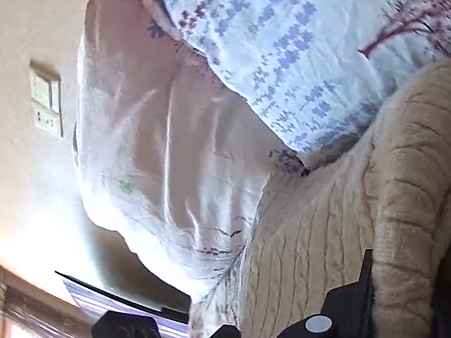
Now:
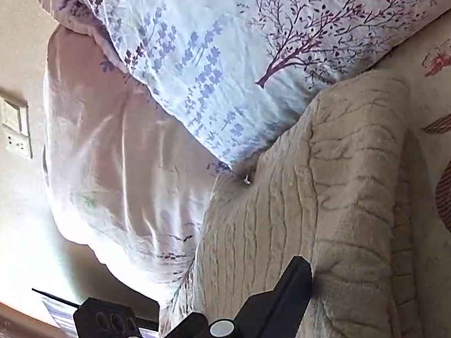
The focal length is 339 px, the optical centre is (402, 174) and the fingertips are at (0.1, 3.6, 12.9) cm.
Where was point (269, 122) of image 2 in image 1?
[366, 102]
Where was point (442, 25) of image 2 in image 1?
out of view
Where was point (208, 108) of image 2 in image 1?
[286, 81]
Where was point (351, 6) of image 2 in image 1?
out of view
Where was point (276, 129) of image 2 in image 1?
[372, 113]
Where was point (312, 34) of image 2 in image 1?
out of view
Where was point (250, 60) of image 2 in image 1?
[357, 21]
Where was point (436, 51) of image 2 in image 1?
out of view
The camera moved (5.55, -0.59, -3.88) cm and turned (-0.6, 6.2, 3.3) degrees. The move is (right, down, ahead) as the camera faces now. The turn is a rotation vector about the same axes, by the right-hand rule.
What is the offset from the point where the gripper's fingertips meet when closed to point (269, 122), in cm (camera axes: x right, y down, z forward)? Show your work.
In image 1: (366, 102)
Lens distortion: too large to triangulate
Depth: about 25.0 cm
Right of the camera: about -10.5 cm
Down from the camera: about -4.1 cm
From the fingertips = (right, down, depth) - fingertips = (-10.5, -4.1, 25.0) - (0.1, 3.6, 12.9) = (-10.6, -7.7, 12.1) cm
Between the fingers? no
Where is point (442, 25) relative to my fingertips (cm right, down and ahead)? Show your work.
In image 1: out of view, so can't triangulate
Depth: about 20.1 cm
Right of the camera: about 2.5 cm
Down from the camera: about -9.5 cm
From the fingertips = (right, down, depth) - fingertips = (2.5, -9.5, 20.1) - (0.1, 3.6, 12.9) = (2.4, -13.1, 7.2) cm
Between the fingers? no
